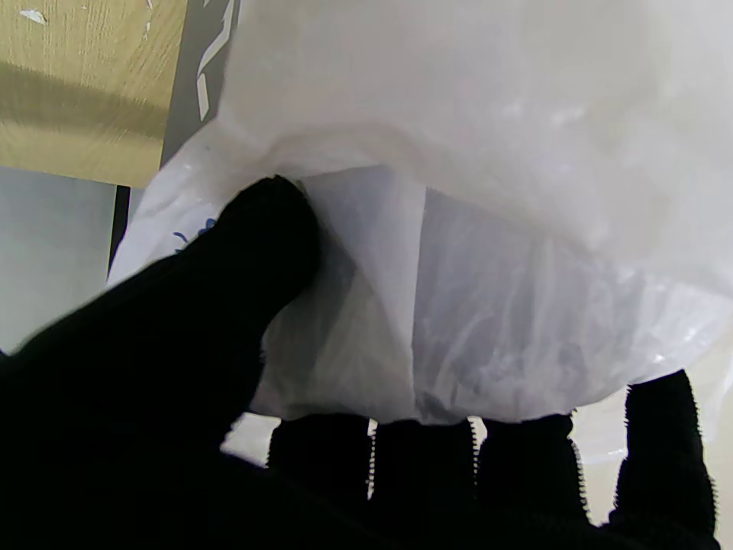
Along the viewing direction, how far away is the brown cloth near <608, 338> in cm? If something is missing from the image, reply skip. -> skip
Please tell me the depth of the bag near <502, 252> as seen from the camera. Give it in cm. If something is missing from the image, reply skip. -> 8.5cm
